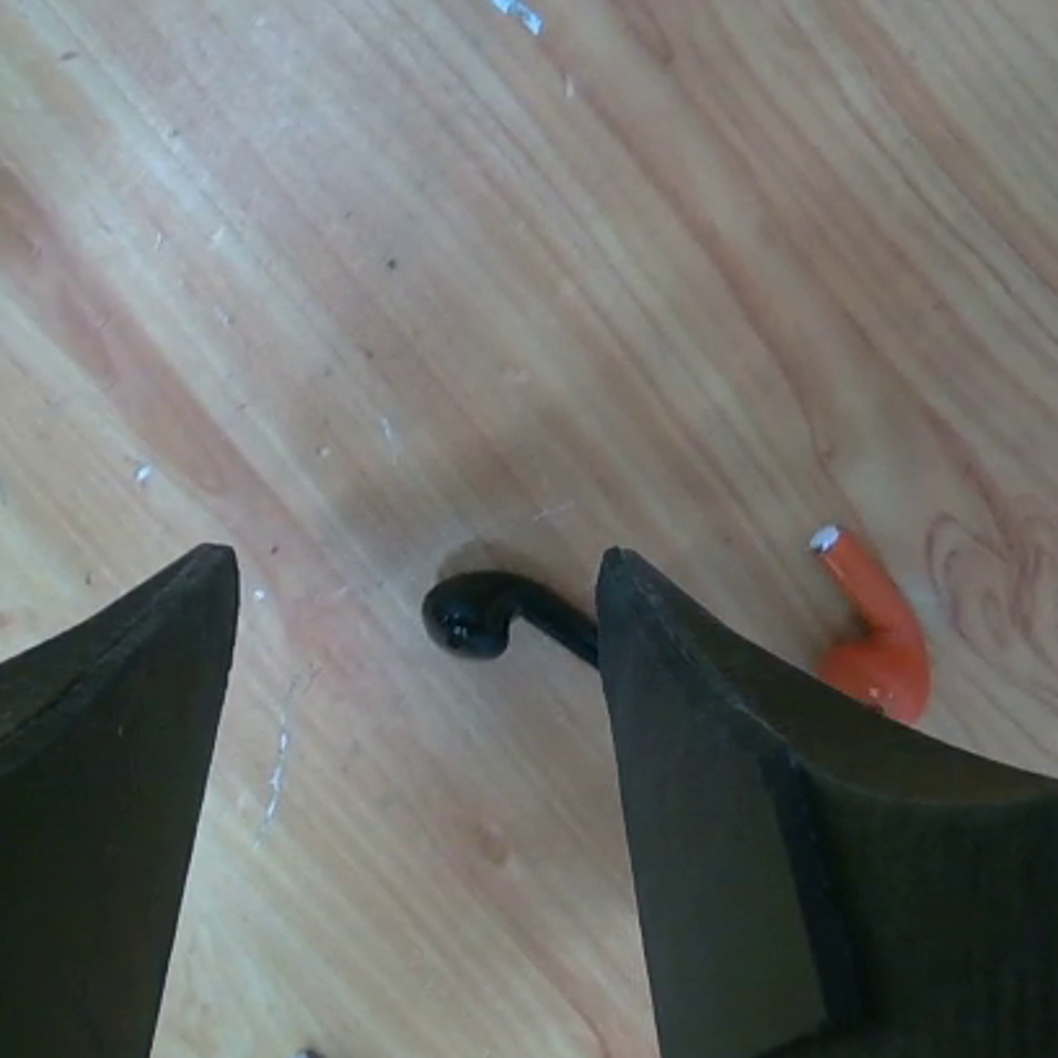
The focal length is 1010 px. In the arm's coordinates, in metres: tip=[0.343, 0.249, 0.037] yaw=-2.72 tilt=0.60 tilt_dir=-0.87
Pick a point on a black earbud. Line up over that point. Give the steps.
Black earbud: at (469, 611)
Where the gripper would land: (442, 525)
Error right in the picture ≈ 0.005 m
Error up in the picture ≈ -0.012 m
Picture right, in the arm's axes = (cos(yaw), sin(yaw)) = (cos(-2.72), sin(-2.72)) = (-0.912, -0.409)
Picture up, in the arm's axes = (-sin(yaw), cos(yaw)) = (0.409, -0.912)
Move = error right × picture right + error up × picture up = 0.005 × (-0.912, -0.409) + (-0.012) × (0.409, -0.912) = (-0.009, 0.009) m
Target = tip + move = (0.343, 0.249) + (-0.009, 0.009) = (0.334, 0.258) m
Length of the move = √((-0.009)² + 0.009²) = 0.013 m
Lined up to begin with (within 0.02 m)? 0.013 < 0.02, so yes
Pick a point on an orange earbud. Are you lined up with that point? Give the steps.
Orange earbud: at (883, 668)
Where the gripper would land: (442, 525)
Error right in the picture ≈ 0.070 m
Error up in the picture ≈ -0.015 m
Picture right, in the arm's axes = (cos(yaw), sin(yaw)) = (cos(-2.72), sin(-2.72)) = (-0.912, -0.409)
Picture up, in the arm's axes = (-sin(yaw), cos(yaw)) = (0.409, -0.912)
Move = error right × picture right + error up × picture up = 0.070 × (-0.912, -0.409) + (-0.015) × (0.409, -0.912) = (-0.070, -0.015) m
Target = tip + move = (0.343, 0.249) + (-0.070, -0.015) = (0.273, 0.234) m
Length of the move = √((-0.070)² + (-0.015)²) = 0.072 m
Lined up (within 0.02 m)? 0.072 ≥ 0.02, so no
